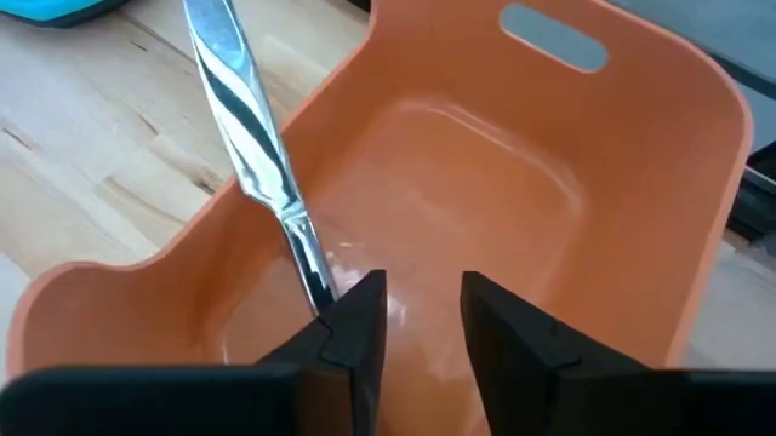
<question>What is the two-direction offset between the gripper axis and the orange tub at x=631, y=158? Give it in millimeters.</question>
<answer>It's 90 millimeters to the right and 22 millimeters up.</answer>
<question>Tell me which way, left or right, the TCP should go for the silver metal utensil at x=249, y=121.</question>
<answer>My answer: left.</answer>
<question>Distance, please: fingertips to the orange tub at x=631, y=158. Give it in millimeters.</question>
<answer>Around 114 millimeters to the orange tub at x=631, y=158.</answer>
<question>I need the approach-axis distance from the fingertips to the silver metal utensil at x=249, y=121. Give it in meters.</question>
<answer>Roughly 0.03 meters ahead of the tips.</answer>
